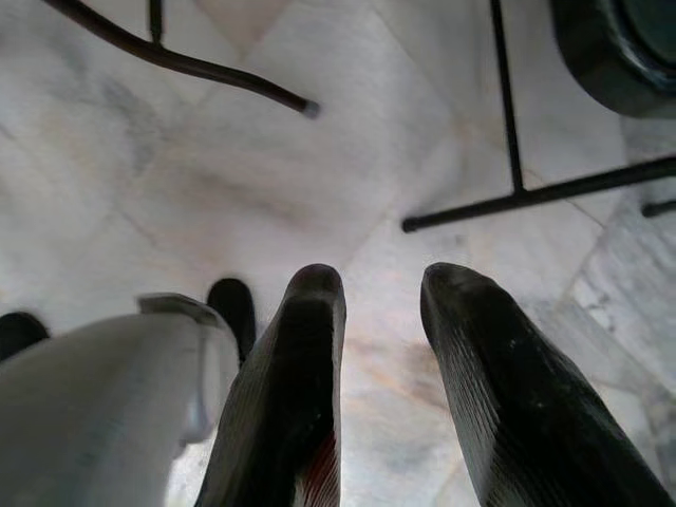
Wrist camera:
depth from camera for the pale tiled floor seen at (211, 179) 64.2 cm
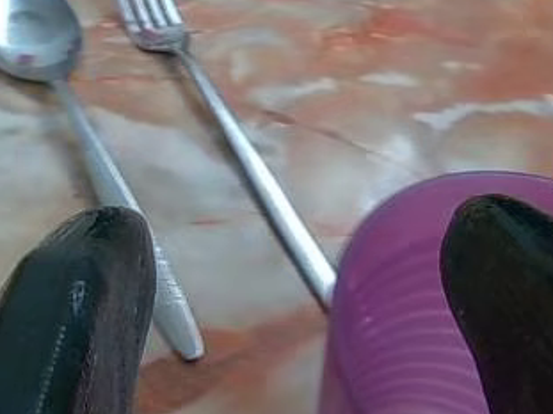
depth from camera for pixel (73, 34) 27.4 cm
